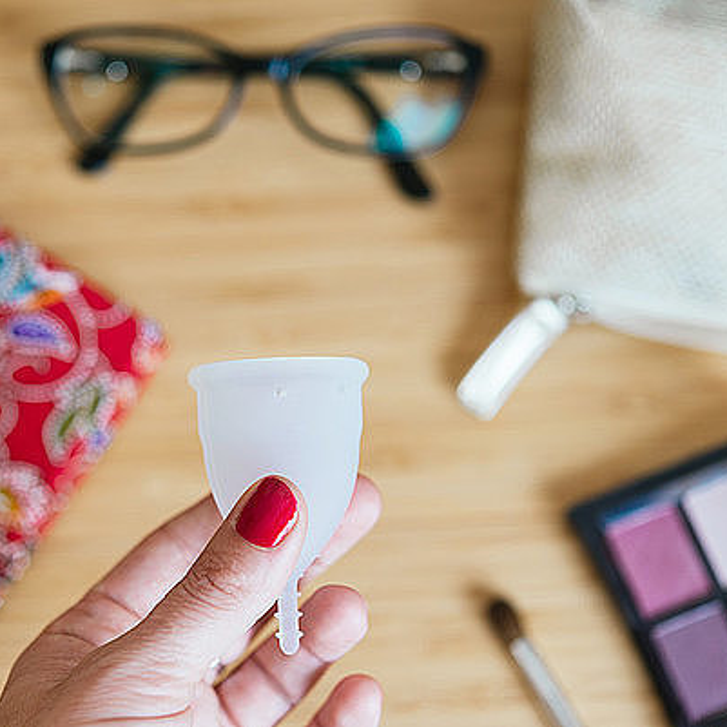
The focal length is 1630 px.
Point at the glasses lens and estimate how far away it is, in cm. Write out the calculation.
Position in the image: (385, 95)
Opposite edges: (292, 98), (470, 89)
Size in the image = √((470 - 292)² + (98 - 89)²) = 178 px
True size ≈ 5.6 cm
Distance from the camera = focal length · true size / size in the image = 1630 · 5.6 / 178 = 51.3 cm
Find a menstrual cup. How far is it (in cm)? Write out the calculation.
Position in the image: (287, 445)
Opposite edges: (272, 361), (298, 648)
Size in the image = √((298 - 272)² + (648 - 361)²) = 288 px
True size ≈ 6.9 cm
Distance from the camera = focal length · true size / size in the image = 1630 · 6.9 / 288 = 39.1 cm
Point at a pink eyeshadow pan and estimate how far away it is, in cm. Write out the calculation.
Position in the image: (657, 559)
Opposite edges: (633, 513), (682, 604)
Size in the image = √((682 - 633)² + (604 - 513)²) = 103 px
True size ≈ 3.1 cm
Distance from the camera = focal length · true size / size in the image = 1630 · 3.1 / 103 = 49.1 cm
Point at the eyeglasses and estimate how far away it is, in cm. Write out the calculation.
Position in the image: (310, 84)
Opposite edges: (49, 87), (474, 95)
Size in the image = √((474 - 49)² + (95 - 87)²) = 425 px
True size ≈ 13.5 cm
Distance from the camera = focal length · true size / size in the image = 1630 · 13.5 / 425 = 51.8 cm
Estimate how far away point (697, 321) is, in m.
0.49
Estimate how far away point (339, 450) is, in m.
0.40
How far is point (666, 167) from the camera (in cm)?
47.3
